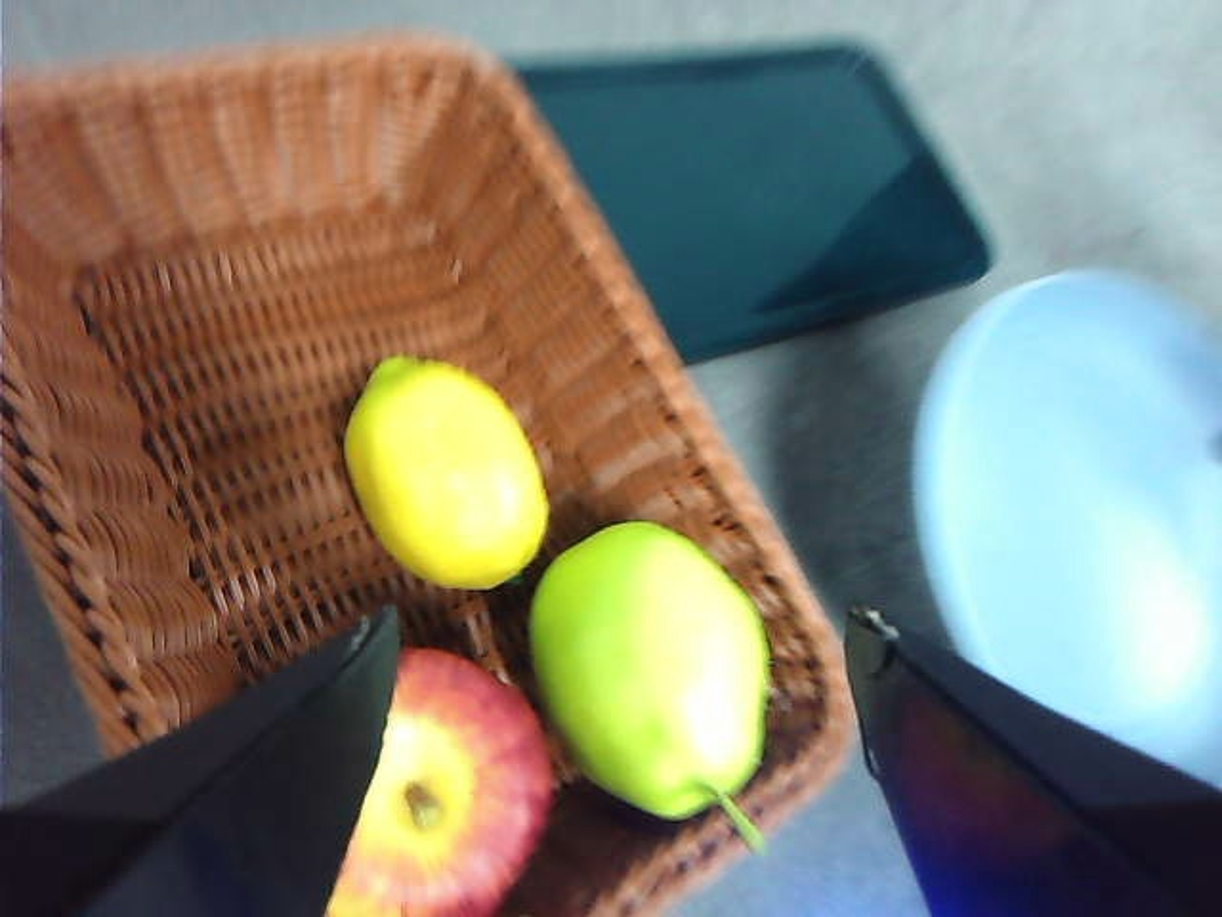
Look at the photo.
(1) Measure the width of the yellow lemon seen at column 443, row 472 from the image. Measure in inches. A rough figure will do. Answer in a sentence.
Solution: A grasp on the yellow lemon seen at column 443, row 472 requires a jaw opening of about 2 in.
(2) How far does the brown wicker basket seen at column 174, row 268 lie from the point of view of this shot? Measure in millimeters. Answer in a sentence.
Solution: From the lens, the brown wicker basket seen at column 174, row 268 is about 301 mm away.
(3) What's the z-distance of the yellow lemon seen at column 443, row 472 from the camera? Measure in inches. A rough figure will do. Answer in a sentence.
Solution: The depth of the yellow lemon seen at column 443, row 472 is 10 in.
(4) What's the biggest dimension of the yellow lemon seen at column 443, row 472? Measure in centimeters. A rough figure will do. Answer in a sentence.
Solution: The maximum extent of the yellow lemon seen at column 443, row 472 is roughly 8 cm.
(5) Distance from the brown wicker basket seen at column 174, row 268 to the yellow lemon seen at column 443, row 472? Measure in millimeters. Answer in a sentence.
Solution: The vector from the yellow lemon seen at column 443, row 472 to the brown wicker basket seen at column 174, row 268 has a length of 132 mm.
